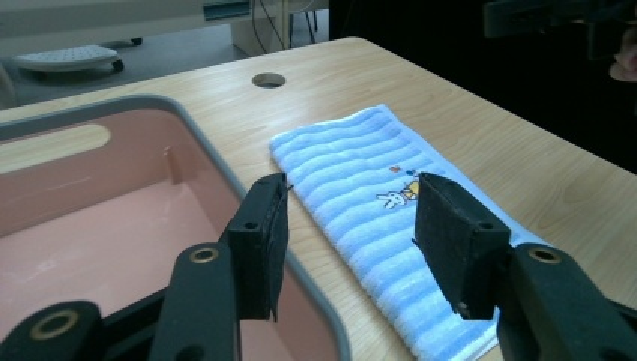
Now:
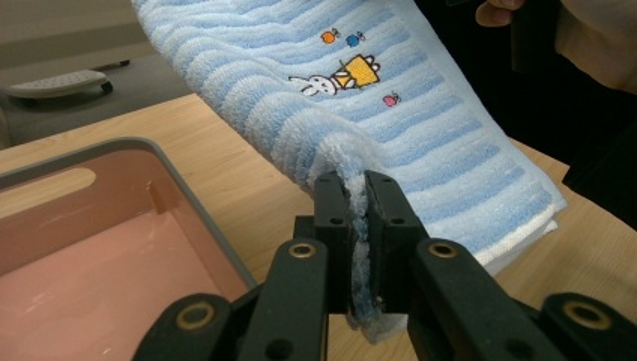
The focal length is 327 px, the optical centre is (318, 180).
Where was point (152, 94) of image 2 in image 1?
[163, 74]
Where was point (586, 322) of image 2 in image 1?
on the gripper
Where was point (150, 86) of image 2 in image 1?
[162, 67]
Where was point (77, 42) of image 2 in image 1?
[91, 15]
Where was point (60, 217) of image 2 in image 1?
[69, 178]
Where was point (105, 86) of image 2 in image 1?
[116, 64]
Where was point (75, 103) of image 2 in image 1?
[85, 78]
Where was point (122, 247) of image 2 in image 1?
[133, 217]
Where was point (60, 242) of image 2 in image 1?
[67, 207]
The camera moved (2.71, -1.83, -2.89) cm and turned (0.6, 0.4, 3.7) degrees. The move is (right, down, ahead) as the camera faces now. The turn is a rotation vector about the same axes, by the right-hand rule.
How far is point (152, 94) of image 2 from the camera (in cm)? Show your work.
Same point in image 1: (163, 74)
Lens distortion: small
Without the rotation = (163, 74) rotated by (-0.6, -0.4, -3.7) degrees = (154, 88)
Shift in y = 88 - 94 = -6 px, too small to triangulate
Depth by eye ≈ 168.3 cm
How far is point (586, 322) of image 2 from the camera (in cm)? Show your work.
Same point in image 1: it moves with the camera, so can't triangulate
Depth by eye ≈ 5.2 cm
